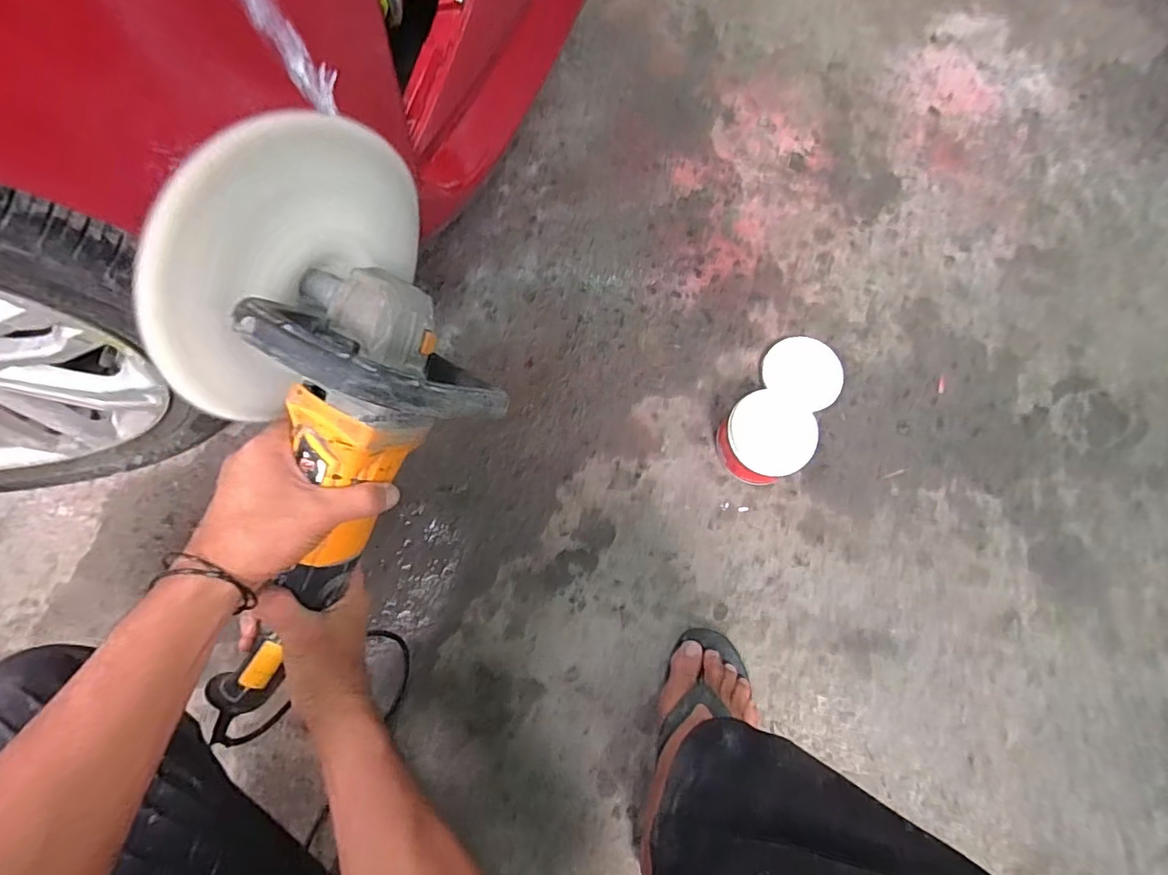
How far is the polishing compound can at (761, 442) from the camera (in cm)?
70.9
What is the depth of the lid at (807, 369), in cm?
76.1
